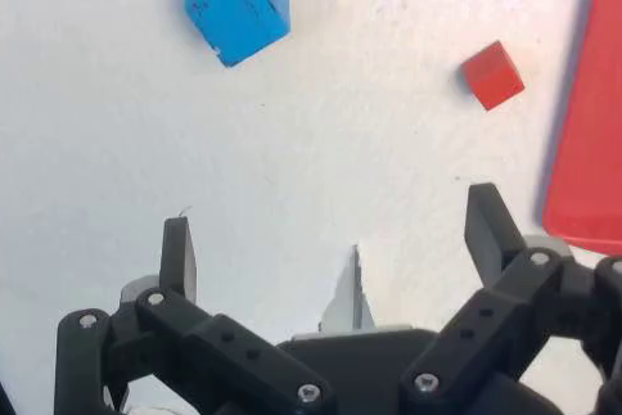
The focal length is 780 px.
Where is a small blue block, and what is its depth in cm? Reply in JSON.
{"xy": [237, 26], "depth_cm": 49.0}
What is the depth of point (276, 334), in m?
0.777
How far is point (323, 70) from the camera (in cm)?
56.8
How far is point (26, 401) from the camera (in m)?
0.878
